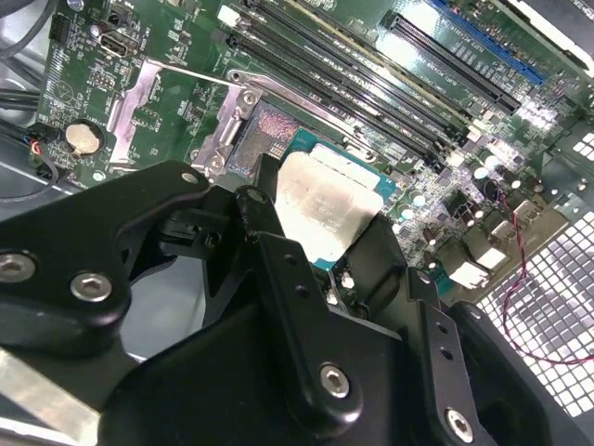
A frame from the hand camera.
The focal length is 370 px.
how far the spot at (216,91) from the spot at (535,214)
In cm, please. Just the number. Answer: 21.8
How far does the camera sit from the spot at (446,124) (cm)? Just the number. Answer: 22.0
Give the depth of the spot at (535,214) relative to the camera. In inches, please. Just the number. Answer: 9.5
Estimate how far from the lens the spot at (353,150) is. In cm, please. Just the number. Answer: 23.1
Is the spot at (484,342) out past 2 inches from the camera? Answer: yes
